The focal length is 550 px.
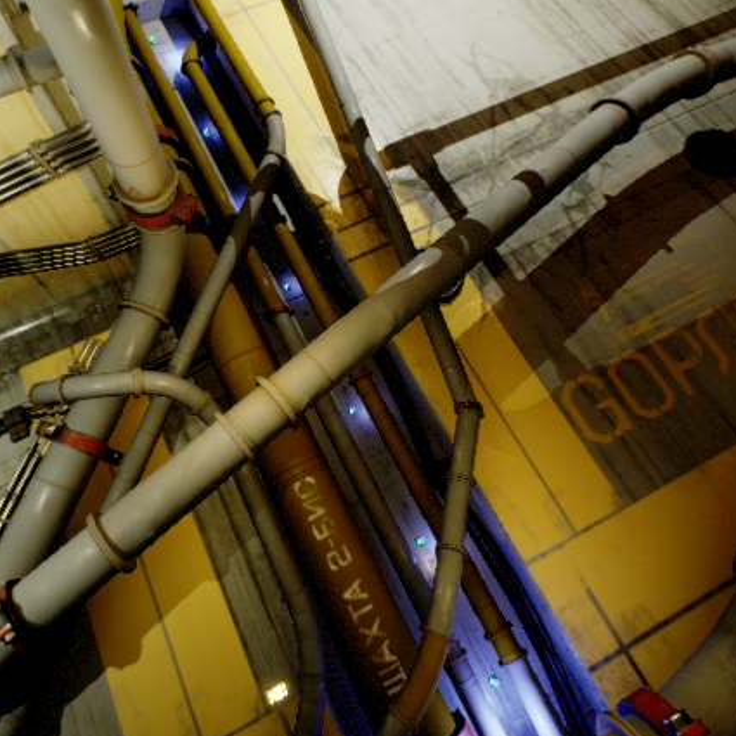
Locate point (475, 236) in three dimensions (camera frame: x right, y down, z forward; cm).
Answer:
(115, -147, 612)

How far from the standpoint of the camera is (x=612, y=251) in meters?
7.68

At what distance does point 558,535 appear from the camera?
6503 mm

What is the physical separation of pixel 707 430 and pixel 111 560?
6.58 m

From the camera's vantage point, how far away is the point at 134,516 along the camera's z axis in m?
4.90

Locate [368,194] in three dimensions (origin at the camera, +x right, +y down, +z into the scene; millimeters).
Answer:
(-21, -2450, 7583)

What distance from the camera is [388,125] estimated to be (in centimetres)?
799

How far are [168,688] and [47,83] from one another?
573 cm

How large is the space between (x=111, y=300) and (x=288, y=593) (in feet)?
13.3

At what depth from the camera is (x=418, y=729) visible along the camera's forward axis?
5.21m

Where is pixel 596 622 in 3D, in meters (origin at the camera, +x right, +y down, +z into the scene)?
(2.26, 2.52, 6.29)

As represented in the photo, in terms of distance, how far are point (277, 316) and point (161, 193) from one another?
2.32 m

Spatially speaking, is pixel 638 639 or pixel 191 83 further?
pixel 191 83

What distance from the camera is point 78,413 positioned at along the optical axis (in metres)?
5.57

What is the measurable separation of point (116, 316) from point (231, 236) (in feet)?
5.81

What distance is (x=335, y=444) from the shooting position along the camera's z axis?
661 centimetres

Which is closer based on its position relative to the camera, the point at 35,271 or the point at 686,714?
the point at 686,714

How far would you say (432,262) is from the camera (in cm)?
597

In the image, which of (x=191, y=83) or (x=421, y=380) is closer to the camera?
(x=421, y=380)

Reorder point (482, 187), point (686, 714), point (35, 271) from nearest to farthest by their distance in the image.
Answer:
point (686, 714)
point (35, 271)
point (482, 187)

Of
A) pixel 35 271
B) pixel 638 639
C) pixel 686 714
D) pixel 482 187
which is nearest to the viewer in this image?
pixel 686 714

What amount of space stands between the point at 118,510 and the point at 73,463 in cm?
95

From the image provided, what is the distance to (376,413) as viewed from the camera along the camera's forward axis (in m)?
6.72
